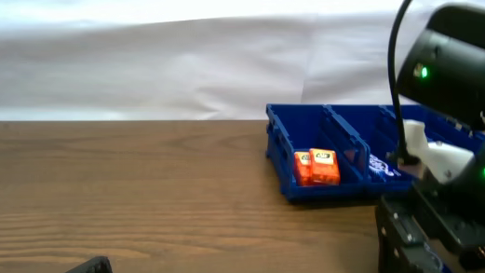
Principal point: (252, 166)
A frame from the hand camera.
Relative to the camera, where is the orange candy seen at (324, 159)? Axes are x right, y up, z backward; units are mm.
96, 9, -403
